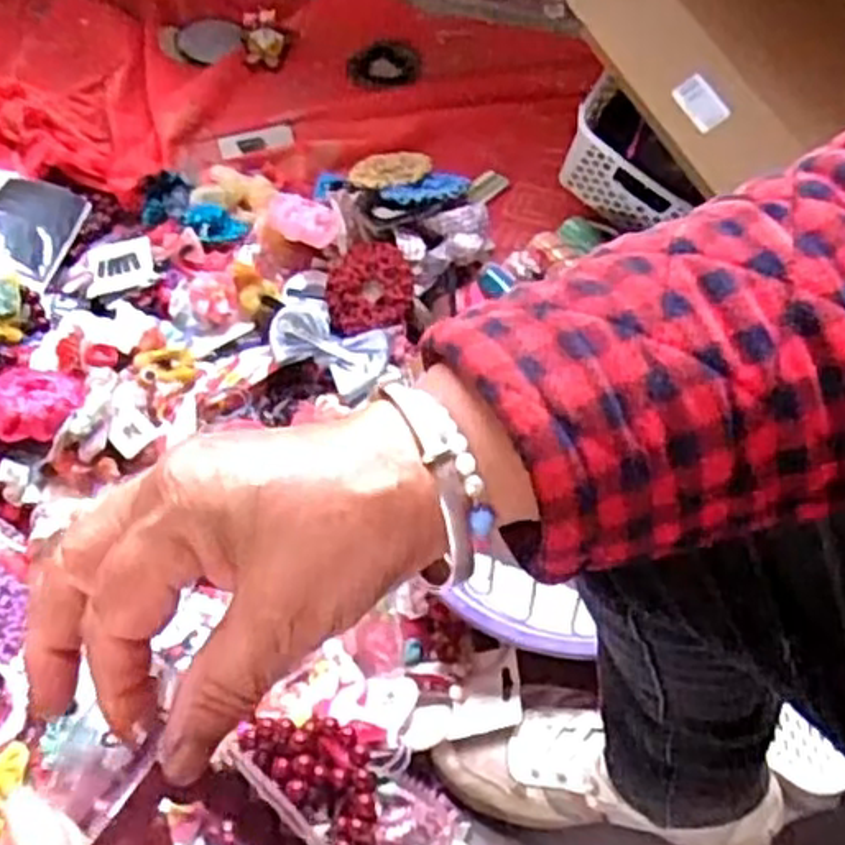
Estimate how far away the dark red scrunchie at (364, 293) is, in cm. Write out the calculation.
Opposite edges: (370, 240), (370, 331)
Real span ≈ 9.2 cm
Span in the image = 331 - 240 = 91 px
Focal length ≈ 970 px
Distance = focal length * real span / span in the image = 970 * 9.2 / 91 = 98.1 cm
